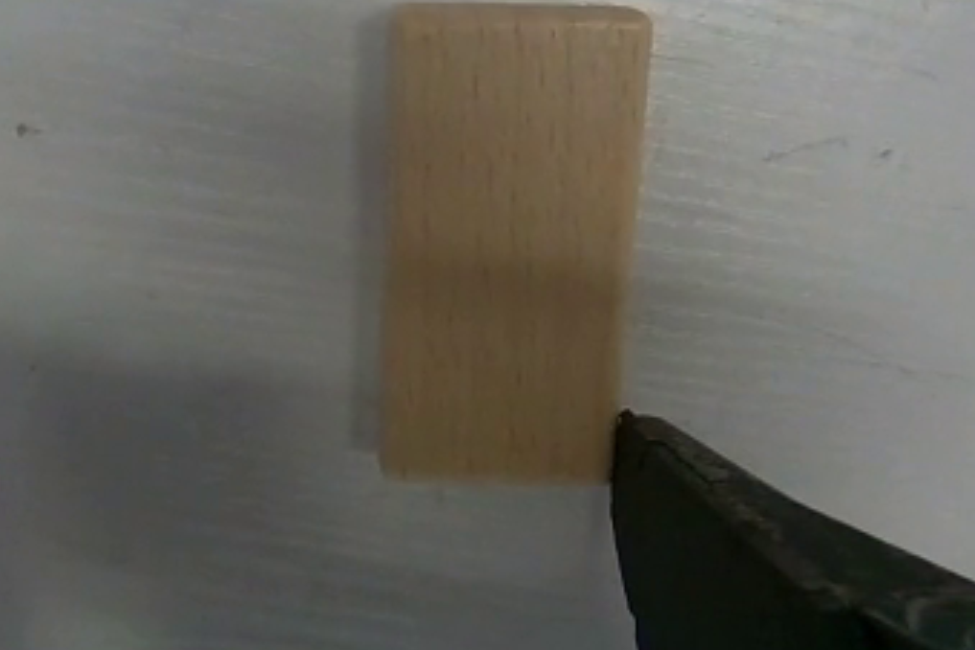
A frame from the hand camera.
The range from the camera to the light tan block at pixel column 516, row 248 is 13.5 cm.
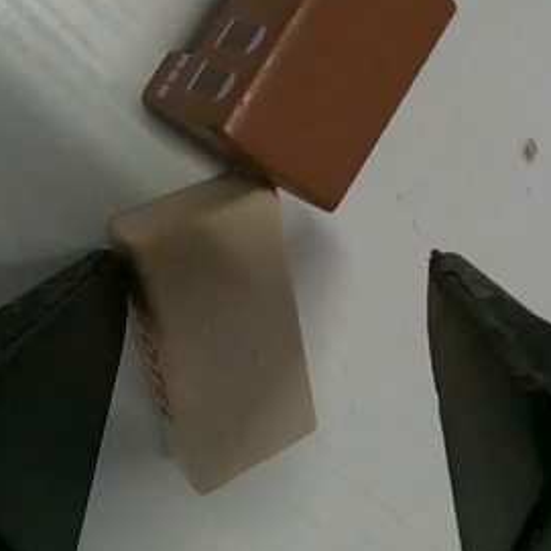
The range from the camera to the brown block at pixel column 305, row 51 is 12.8 cm.
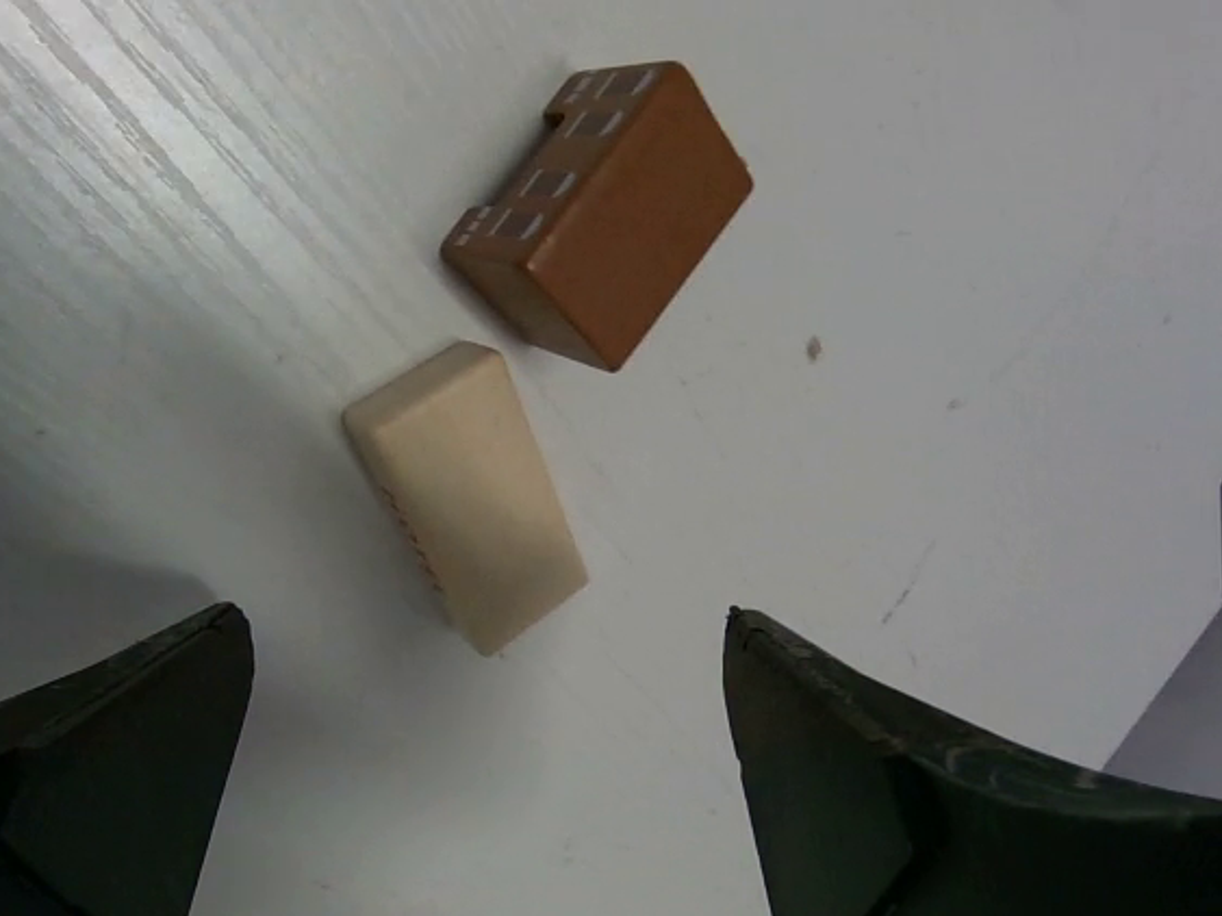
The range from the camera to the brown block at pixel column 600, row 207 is 14.1 cm.
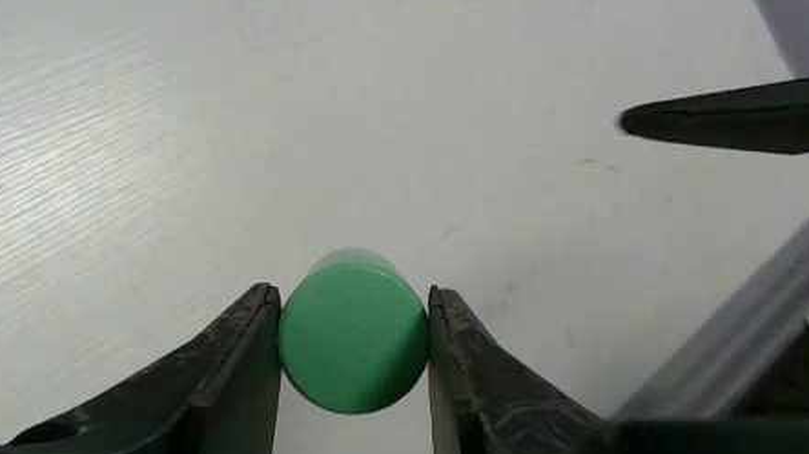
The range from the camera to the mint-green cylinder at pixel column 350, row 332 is 13.7 cm.
